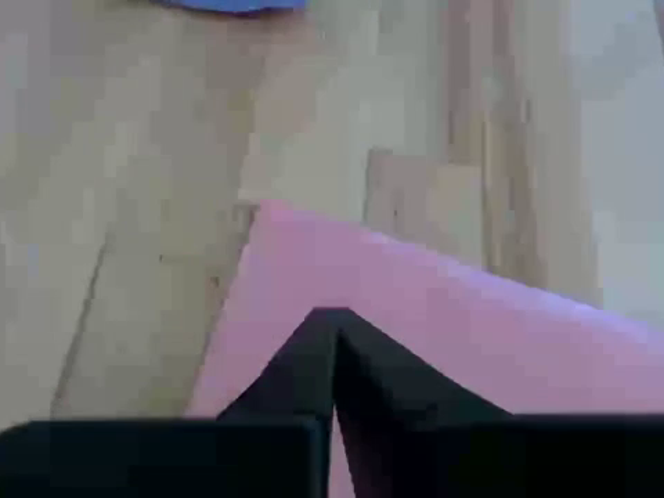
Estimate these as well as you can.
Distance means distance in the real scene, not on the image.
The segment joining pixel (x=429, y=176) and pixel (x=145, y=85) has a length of 0.11 m.
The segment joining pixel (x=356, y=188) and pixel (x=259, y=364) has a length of 0.07 m.
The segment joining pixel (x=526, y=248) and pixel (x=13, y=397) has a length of 0.17 m.
